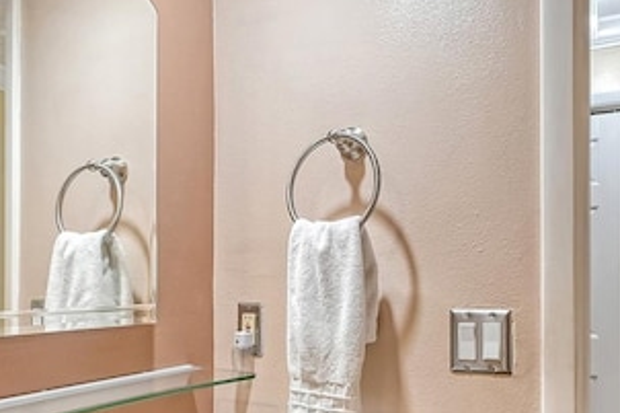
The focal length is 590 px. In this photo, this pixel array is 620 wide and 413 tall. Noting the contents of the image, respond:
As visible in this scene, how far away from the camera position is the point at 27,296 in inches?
45.2

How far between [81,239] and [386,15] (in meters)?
0.76

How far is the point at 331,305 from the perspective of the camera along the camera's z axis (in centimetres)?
114

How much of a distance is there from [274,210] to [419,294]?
403mm

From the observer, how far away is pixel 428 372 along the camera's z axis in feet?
3.70

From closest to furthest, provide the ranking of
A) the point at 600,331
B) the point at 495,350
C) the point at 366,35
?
the point at 495,350, the point at 366,35, the point at 600,331

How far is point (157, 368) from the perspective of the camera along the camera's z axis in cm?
130

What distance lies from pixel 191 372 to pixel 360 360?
1.45 feet

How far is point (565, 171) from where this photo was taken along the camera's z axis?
1.01m

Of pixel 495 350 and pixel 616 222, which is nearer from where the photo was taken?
pixel 495 350

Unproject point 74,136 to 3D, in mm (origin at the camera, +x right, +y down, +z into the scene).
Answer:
(-442, -127, 1263)

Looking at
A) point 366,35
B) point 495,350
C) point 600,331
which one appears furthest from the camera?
point 600,331

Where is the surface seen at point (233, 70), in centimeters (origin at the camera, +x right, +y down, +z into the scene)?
(-17, -31, 148)

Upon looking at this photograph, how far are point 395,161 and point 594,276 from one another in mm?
1632

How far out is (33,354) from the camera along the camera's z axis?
3.69ft

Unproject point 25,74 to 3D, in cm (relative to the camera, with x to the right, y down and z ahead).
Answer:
(-50, -23, 120)

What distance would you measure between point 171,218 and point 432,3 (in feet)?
2.36

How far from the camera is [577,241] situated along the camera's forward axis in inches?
39.5

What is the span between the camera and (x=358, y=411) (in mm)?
1102

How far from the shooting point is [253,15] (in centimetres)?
146

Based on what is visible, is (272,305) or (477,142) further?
(272,305)

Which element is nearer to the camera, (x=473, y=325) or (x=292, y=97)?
(x=473, y=325)

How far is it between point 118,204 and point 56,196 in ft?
0.38
